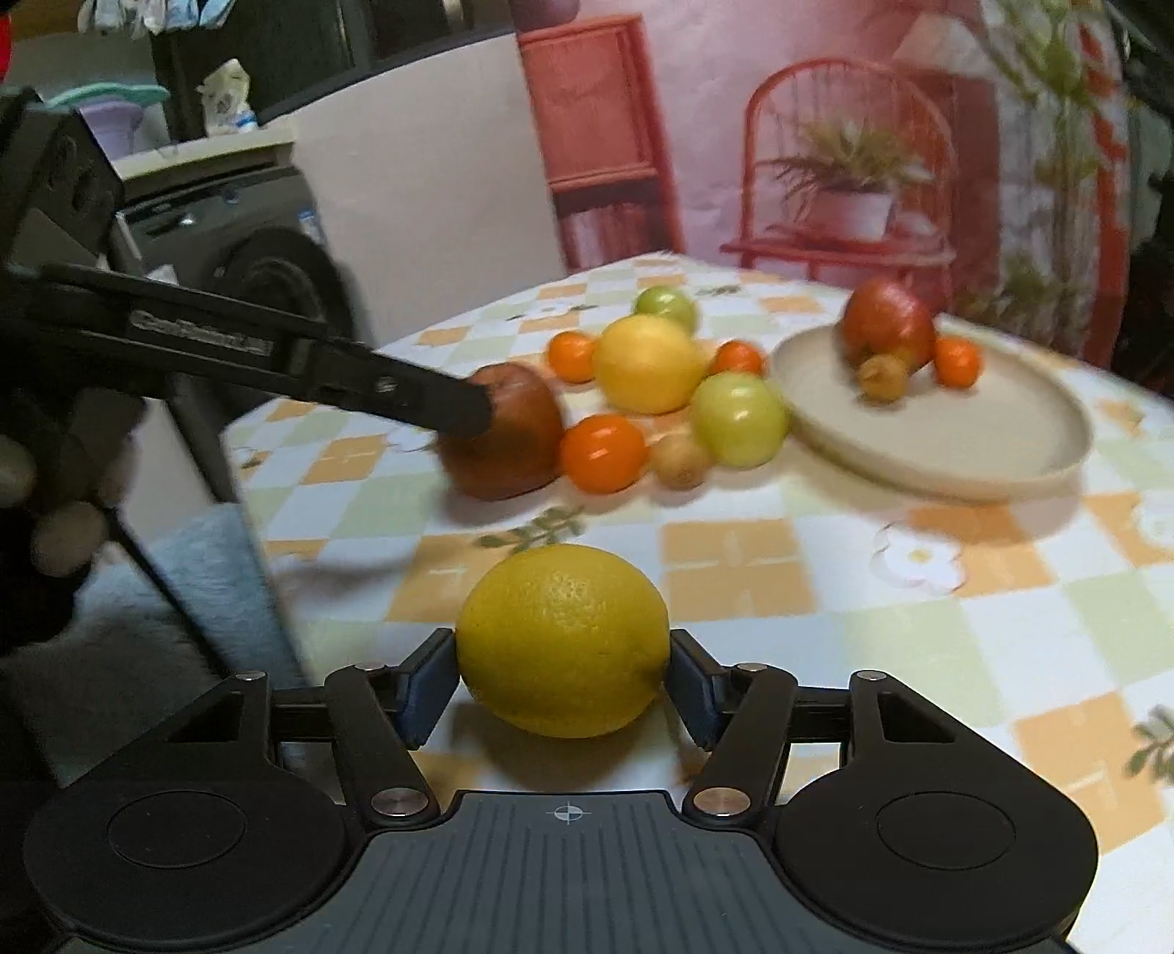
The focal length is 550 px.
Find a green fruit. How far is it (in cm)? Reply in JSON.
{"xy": [739, 419], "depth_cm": 23.2}
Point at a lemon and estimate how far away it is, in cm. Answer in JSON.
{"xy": [564, 630], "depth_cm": 11.9}
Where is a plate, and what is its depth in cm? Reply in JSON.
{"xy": [1004, 439], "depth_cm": 22.4}
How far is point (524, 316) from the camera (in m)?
0.510
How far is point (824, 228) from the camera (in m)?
0.776
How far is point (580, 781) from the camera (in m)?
0.143
